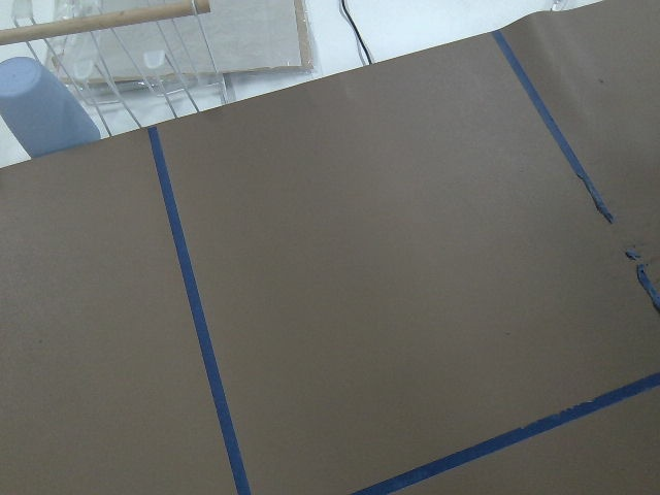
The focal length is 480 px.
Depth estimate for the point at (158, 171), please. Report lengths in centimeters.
I'd estimate 48.9 cm.
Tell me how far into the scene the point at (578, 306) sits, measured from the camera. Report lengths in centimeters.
The point at (578, 306) sits about 44.1 cm away.
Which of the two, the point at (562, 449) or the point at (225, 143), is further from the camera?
The point at (225, 143), by depth.
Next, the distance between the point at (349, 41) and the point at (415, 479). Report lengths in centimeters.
Around 56.4 cm, point to point.
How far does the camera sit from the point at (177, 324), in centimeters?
Roughly 43.4 cm.
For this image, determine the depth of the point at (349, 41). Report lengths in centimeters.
68.0 cm or so.
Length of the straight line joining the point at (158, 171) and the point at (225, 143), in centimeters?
Close to 7.4 cm.
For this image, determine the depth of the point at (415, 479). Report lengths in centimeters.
Looks like 39.0 cm.
